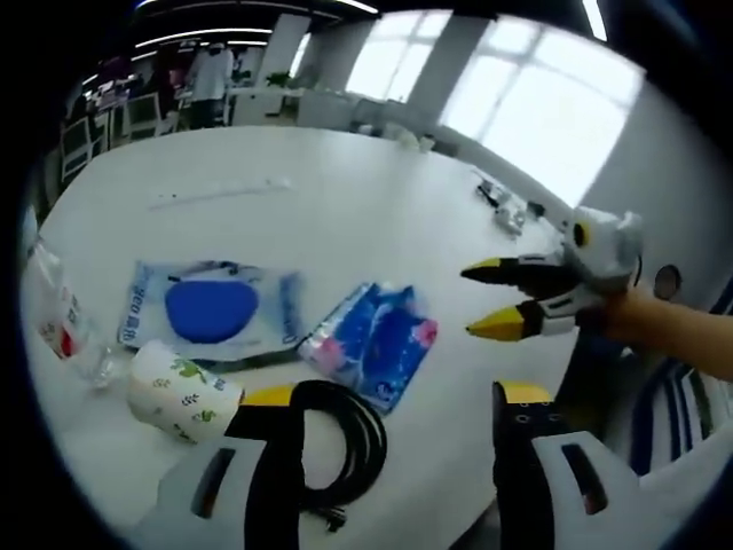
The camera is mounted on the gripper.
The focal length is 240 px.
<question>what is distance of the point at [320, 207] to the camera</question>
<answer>16.2 inches</answer>
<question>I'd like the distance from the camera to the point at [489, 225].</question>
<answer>27.5 inches</answer>
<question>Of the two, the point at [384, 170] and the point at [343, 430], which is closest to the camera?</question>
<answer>the point at [343, 430]</answer>
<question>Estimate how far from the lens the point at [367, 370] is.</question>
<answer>8.1 inches</answer>
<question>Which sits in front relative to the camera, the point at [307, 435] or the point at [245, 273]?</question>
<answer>the point at [307, 435]</answer>
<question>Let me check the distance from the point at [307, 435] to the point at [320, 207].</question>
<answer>14.4 inches</answer>
